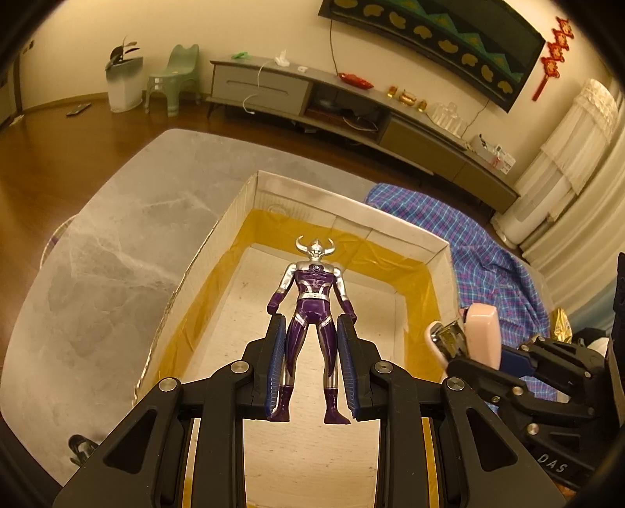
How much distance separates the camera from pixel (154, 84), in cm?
108.4 cm.
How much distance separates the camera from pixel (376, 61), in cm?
113.9 cm.
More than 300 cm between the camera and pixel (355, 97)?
No.
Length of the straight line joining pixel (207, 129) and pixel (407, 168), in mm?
1397 mm.
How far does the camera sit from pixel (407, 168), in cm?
153.7 cm.
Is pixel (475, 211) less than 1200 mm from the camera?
No.
